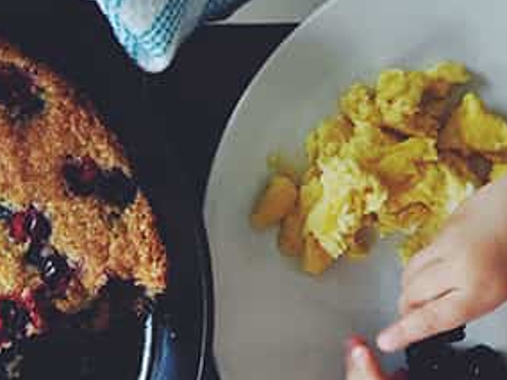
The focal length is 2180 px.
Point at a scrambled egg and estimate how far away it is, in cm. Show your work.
Location: (388, 166)
Opposite edges: (256, 227), (484, 106)
Size in the image = √((484 − 256)² + (227 − 106)²) = 258 px
Physical size ≈ 10.8 cm
Depth = focal length × physical size ÷ size in the image = 2180 × 10.8 ÷ 258 = 91.3 cm
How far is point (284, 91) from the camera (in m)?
0.91
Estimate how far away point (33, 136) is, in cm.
90.9
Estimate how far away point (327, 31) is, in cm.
90.8
